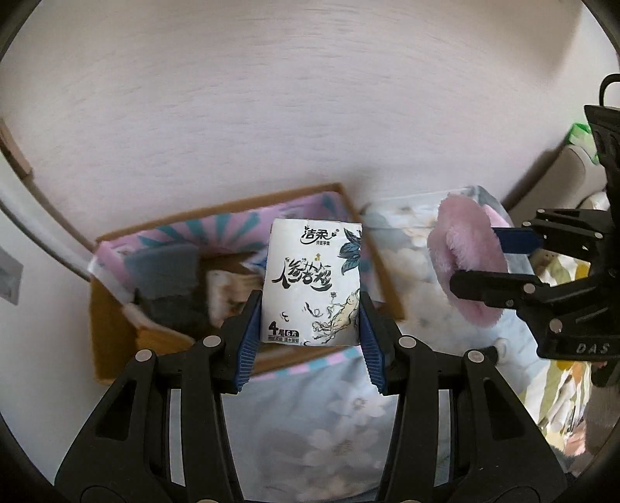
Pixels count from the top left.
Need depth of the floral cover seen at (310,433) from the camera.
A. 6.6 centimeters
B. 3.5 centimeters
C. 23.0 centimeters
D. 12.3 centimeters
C.
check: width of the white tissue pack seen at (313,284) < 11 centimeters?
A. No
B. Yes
B.
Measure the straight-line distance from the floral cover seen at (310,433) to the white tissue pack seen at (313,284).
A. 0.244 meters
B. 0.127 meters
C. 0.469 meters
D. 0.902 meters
A.
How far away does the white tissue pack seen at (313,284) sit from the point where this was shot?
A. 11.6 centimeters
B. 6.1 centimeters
A.
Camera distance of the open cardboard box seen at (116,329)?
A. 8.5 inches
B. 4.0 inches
A.
